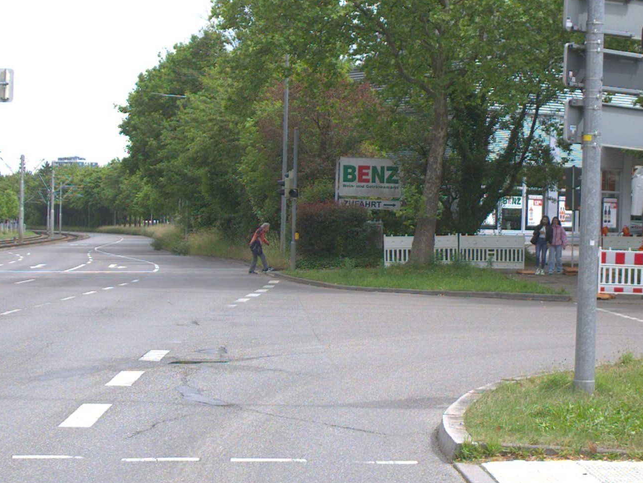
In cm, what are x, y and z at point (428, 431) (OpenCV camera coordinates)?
(81, 143, 1302)

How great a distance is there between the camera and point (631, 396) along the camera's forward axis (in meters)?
14.2

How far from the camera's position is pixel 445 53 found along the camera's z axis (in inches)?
1786

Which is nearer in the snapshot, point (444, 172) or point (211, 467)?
point (211, 467)

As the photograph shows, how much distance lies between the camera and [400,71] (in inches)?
1916

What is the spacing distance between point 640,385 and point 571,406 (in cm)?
259

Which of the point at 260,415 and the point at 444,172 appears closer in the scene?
the point at 260,415

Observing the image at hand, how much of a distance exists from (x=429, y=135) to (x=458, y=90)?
1107 centimetres

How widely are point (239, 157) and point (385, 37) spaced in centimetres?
2305

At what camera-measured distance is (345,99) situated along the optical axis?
58.2 m

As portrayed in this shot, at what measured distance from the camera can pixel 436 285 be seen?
130 feet

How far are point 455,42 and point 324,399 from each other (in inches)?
1237

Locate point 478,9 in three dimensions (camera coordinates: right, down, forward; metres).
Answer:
(4.01, -5.88, 43.95)

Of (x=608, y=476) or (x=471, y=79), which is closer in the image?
(x=608, y=476)

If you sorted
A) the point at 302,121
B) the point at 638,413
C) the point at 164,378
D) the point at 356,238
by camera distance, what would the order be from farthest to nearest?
the point at 302,121, the point at 356,238, the point at 164,378, the point at 638,413

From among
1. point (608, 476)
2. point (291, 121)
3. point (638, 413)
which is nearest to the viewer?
point (608, 476)

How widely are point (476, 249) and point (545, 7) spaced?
10573 millimetres

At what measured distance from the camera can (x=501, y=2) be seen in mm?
39795

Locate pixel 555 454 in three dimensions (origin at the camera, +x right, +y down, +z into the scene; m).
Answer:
(1.50, 1.36, 11.01)

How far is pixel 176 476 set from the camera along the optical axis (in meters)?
10.4

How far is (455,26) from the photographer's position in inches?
1845

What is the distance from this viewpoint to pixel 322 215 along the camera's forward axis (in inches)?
2102

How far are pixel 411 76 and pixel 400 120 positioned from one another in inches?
75.3
